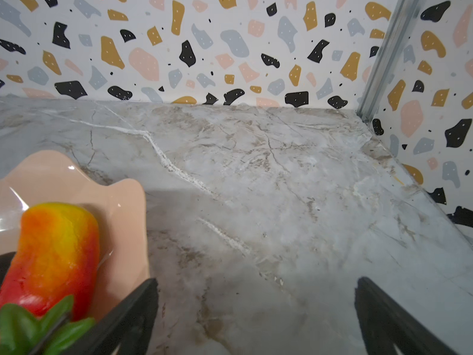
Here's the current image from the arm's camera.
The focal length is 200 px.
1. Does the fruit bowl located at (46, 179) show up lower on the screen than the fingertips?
No.
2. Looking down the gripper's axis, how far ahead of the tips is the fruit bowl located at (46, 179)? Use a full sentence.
Measured along the approach axis, the fingertips are short of the fruit bowl by 9.7 centimeters.
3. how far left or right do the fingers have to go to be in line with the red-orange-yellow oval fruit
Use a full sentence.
I need to move sideways to line up with the red-orange-yellow oval fruit, and the move is 12.5 centimeters to the left.
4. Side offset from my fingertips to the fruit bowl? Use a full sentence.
The side-to-side move that centers the gripper on the fruit bowl is 18.4 centimeters to the left.
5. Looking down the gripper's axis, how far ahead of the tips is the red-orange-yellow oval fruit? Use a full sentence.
Along the gripper's pointing direction, the red-orange-yellow oval fruit lies ahead of the fingertips by 3.0 centimeters.
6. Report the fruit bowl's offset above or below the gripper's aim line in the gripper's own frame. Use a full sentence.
Looking through the wrist camera, the vertical separation between the gripper's forward line and the fruit bowl is 0.3 centimeters up.
